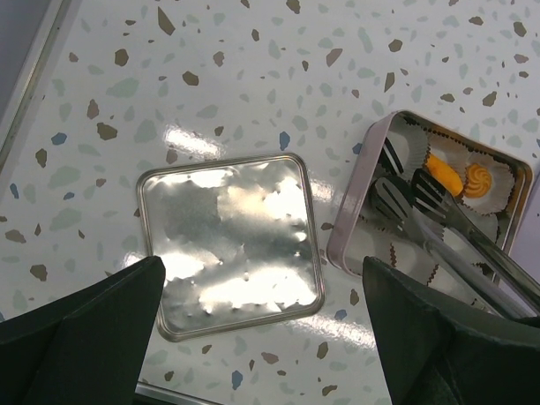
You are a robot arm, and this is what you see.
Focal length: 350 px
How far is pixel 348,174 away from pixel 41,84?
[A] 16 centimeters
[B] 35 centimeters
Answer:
[B] 35 centimeters
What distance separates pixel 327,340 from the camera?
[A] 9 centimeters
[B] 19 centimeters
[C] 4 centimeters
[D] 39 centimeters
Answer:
[D] 39 centimeters
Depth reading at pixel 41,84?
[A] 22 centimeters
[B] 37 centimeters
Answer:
[B] 37 centimeters
